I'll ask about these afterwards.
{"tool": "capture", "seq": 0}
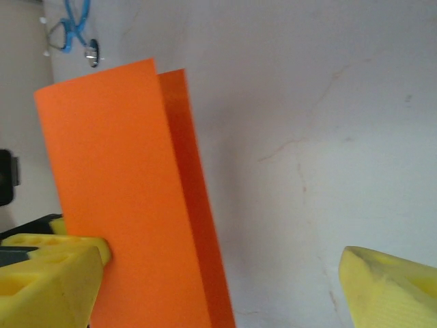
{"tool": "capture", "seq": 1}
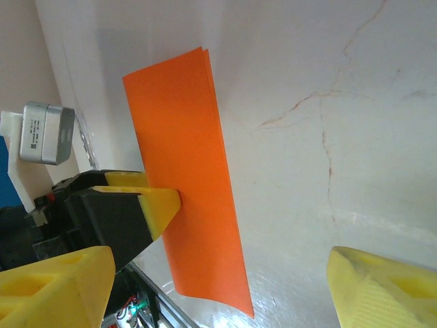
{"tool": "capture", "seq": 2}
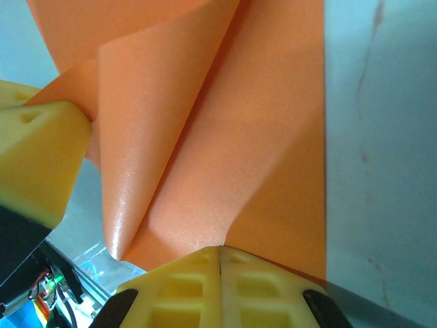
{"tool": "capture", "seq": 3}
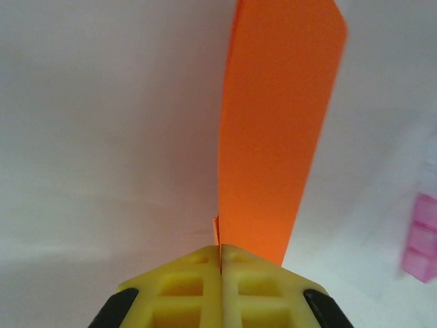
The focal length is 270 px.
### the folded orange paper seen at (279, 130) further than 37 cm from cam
no

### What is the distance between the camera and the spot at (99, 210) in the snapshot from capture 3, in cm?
about 11.6 cm

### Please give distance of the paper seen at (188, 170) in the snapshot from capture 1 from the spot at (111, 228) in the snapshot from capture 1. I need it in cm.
about 6.8 cm

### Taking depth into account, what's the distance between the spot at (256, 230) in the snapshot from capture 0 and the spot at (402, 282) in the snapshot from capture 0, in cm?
about 15.9 cm

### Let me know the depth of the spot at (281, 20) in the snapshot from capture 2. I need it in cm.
about 4.8 cm

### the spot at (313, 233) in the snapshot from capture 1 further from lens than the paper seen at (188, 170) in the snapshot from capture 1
no

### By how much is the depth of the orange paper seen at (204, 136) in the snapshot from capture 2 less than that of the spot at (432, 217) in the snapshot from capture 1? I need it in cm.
2.2 cm

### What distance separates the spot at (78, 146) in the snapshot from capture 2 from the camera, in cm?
about 9.3 cm

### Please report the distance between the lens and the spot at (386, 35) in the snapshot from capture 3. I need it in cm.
about 17.8 cm

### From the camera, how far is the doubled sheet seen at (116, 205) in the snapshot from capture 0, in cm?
about 15.3 cm

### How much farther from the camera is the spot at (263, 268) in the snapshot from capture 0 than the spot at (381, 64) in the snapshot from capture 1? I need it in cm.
12.8 cm

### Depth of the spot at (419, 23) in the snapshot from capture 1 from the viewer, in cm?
about 8.4 cm

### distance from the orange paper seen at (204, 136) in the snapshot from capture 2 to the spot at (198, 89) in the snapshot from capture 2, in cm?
about 1.3 cm

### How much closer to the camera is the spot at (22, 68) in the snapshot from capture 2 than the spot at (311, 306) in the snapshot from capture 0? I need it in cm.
5.4 cm

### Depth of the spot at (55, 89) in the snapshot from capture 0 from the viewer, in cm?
about 14.6 cm

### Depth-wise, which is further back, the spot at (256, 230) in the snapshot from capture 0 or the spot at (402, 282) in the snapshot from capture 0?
the spot at (256, 230) in the snapshot from capture 0

